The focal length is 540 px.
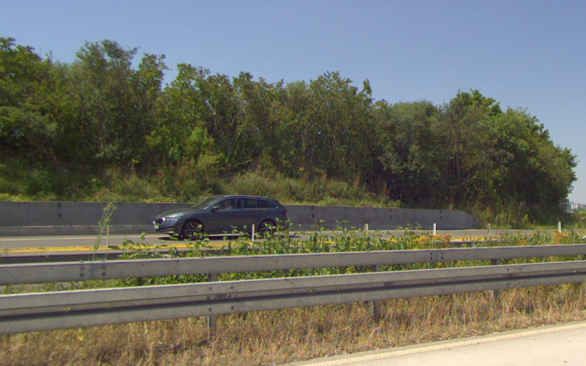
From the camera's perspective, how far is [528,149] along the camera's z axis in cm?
4214

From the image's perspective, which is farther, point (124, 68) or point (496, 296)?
point (124, 68)

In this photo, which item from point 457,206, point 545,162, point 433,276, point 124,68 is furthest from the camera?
point 545,162

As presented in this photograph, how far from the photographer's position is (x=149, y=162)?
22963 millimetres

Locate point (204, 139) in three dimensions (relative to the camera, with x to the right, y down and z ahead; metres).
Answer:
(-3.80, -1.84, 24.11)

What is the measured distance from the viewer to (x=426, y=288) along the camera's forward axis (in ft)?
20.6

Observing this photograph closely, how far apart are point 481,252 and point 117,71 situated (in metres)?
18.8

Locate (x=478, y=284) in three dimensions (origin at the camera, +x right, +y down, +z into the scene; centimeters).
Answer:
(239, 126, 663)

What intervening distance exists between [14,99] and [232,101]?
900 centimetres

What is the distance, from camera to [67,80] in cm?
2357

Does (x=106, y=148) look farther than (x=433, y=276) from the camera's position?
Yes

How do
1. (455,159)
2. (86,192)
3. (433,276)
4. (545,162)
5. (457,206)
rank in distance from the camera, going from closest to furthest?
(433,276), (86,192), (457,206), (455,159), (545,162)

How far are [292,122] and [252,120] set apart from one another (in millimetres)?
2384

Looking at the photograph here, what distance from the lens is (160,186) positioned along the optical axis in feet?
72.0

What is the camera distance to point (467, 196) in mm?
35576

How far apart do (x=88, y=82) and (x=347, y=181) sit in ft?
41.2

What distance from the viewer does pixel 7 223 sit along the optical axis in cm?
1818

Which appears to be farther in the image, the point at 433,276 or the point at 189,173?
the point at 189,173

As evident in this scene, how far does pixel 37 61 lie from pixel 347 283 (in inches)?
800

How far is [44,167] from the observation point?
775 inches

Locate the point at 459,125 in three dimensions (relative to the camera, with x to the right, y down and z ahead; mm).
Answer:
(10423, -3474, 32575)

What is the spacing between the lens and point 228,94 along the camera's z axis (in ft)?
93.2

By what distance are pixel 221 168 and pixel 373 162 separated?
9.27m
